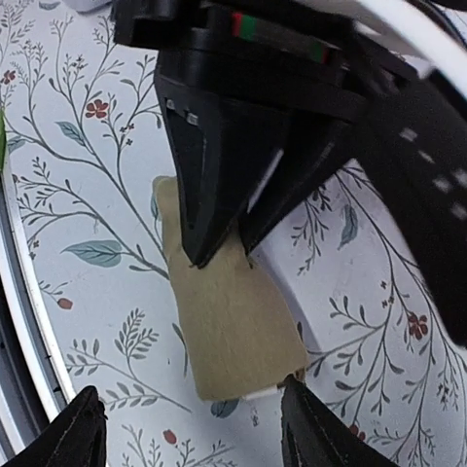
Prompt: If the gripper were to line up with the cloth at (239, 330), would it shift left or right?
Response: right

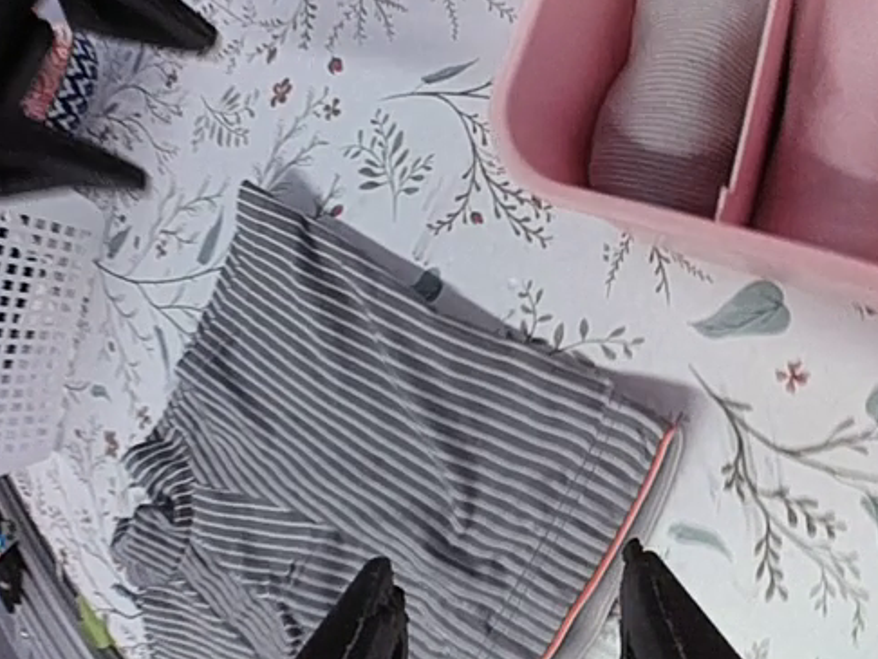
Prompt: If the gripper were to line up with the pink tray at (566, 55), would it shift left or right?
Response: right

